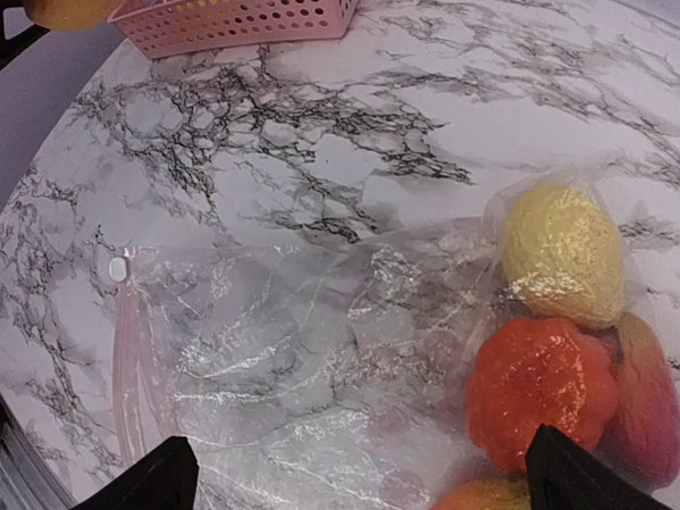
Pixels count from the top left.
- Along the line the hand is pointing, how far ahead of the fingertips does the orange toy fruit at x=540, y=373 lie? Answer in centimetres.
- The orange toy fruit at x=540, y=373 is 6.0 cm ahead.
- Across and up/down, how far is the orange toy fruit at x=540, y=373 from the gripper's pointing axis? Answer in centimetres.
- Move the gripper 8.3 cm right and 2.9 cm down.
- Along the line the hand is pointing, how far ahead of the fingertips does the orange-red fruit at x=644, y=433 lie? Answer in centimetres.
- The orange-red fruit at x=644, y=433 is 3.2 cm ahead.
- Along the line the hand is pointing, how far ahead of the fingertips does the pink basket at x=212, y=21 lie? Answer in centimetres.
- The pink basket at x=212, y=21 is 35.3 cm ahead.
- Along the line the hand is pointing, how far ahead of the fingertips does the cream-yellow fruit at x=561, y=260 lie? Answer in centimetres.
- The cream-yellow fruit at x=561, y=260 is 9.3 cm ahead.
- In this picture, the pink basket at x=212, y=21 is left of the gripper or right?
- Left.
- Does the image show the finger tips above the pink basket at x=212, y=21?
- No.
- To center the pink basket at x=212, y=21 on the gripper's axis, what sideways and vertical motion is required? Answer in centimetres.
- The sideways and vertical offset from the gripper's axis to the pink basket at x=212, y=21 is 15.0 cm left and 16.3 cm up.
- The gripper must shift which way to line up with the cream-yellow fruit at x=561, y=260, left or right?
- Right, that's it.
